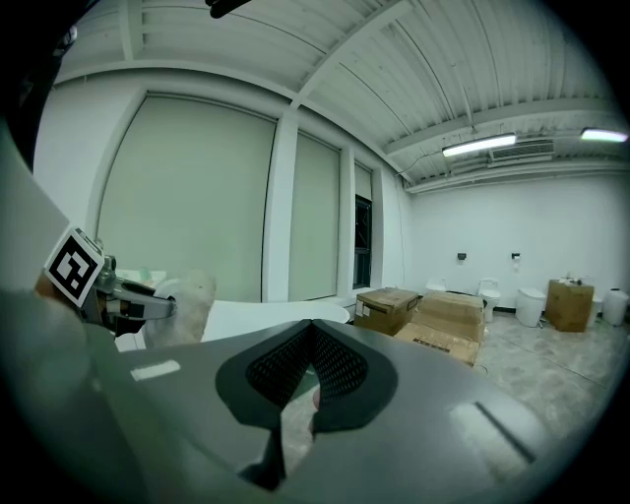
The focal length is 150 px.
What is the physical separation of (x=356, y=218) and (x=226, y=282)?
6.659ft

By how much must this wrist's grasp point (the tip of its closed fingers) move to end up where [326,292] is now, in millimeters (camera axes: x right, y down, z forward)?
(108, 521, 1652)

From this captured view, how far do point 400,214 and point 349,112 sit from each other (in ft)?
6.362

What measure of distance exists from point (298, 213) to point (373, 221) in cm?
139.0

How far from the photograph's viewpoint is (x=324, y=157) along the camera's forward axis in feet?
5.806

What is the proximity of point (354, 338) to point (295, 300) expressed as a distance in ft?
5.106

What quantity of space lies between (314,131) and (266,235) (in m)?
1.416

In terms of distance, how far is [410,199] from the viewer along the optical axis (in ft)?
9.876

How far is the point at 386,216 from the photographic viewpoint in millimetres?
2273

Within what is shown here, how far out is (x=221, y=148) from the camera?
1.089m

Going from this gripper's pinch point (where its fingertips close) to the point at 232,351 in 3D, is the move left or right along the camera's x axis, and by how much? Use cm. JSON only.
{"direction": "left", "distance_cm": 3.5}

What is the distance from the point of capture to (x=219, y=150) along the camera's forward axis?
107.4 cm

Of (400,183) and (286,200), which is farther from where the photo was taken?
(400,183)

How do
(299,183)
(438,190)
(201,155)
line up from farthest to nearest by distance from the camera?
1. (438,190)
2. (299,183)
3. (201,155)

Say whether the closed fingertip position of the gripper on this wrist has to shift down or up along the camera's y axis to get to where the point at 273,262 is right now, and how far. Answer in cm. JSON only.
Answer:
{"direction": "down", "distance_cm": 9.0}

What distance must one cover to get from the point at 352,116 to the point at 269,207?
163.0cm

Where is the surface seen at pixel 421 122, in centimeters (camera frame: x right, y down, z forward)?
(140.2, -166.6, 140.9)

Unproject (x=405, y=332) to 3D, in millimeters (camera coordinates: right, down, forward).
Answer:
(614, 612, 876)

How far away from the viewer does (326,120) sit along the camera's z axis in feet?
5.091

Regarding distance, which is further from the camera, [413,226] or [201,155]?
[413,226]

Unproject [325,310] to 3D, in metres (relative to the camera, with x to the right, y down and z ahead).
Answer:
(0.068, 0.605, 1.318)

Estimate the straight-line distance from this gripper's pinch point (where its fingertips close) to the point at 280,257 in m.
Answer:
1.218

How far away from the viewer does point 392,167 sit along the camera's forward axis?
2533 millimetres

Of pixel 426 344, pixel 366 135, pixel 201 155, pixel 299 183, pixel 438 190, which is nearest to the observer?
pixel 426 344

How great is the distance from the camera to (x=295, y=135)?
136.5 centimetres

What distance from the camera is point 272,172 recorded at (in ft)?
4.246

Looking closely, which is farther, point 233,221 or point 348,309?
point 348,309
